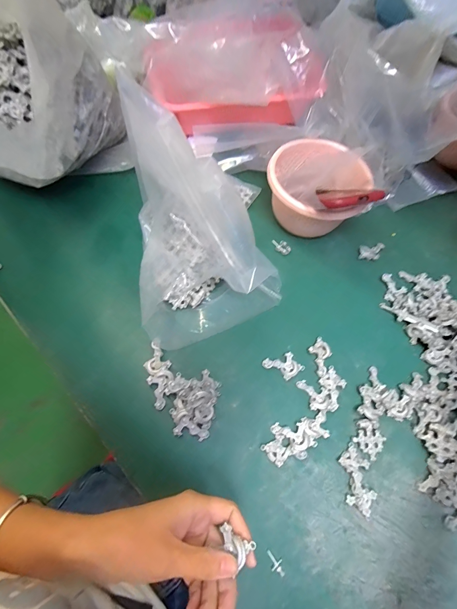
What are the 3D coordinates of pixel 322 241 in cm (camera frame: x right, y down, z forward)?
(15.1, -10.1, 48.5)

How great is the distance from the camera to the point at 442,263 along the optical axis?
49.2 centimetres

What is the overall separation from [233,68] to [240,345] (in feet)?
1.450

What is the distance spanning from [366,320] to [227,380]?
0.724ft

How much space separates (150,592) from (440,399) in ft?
1.385

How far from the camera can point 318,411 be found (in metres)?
0.364

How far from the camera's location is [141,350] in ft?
1.245

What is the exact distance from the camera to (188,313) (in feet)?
1.349

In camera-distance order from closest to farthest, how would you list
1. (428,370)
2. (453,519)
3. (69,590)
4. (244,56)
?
(69,590), (453,519), (428,370), (244,56)

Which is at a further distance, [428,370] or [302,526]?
[428,370]

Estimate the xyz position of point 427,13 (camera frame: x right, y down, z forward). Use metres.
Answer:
(0.316, -0.462, 0.476)

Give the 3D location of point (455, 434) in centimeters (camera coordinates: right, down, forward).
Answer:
(27.0, 15.5, 35.7)

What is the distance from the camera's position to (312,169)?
468 mm

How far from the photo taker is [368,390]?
374mm

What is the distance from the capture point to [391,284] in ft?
1.478

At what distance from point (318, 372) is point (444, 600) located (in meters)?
0.247

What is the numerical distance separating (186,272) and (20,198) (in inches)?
12.81

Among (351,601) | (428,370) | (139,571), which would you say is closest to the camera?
(139,571)

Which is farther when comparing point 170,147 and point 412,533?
point 170,147

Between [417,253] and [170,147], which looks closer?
[170,147]

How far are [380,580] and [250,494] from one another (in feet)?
0.492

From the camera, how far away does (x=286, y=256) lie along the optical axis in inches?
18.47

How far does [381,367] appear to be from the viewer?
403 millimetres
